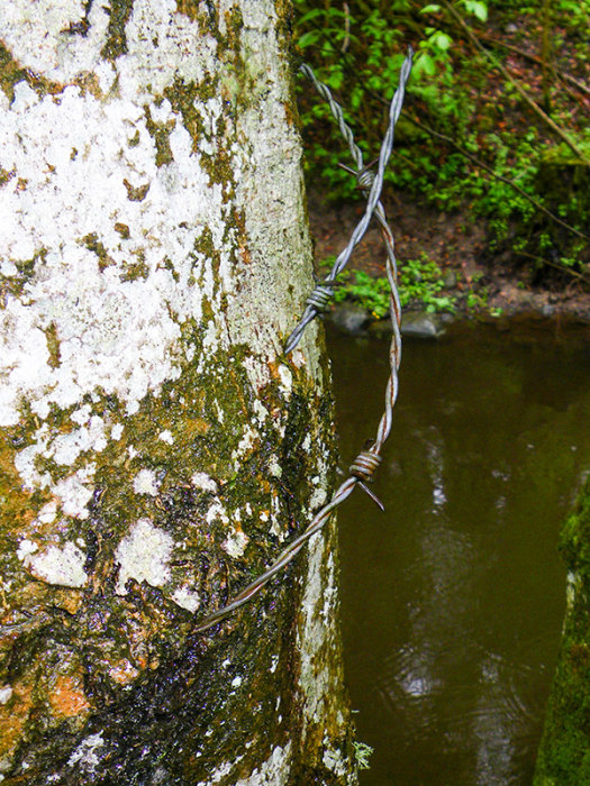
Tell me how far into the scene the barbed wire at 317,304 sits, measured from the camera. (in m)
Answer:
It's about 0.365 meters away.
